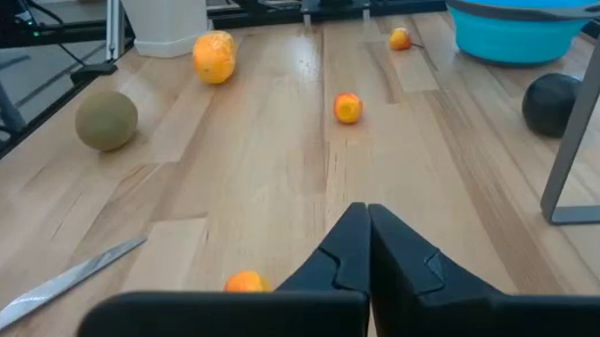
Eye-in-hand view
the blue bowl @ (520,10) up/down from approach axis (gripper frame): up 0.061 m
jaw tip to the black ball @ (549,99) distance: 0.286 m
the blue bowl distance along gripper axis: 0.327 m
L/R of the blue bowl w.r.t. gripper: right
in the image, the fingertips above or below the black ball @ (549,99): below
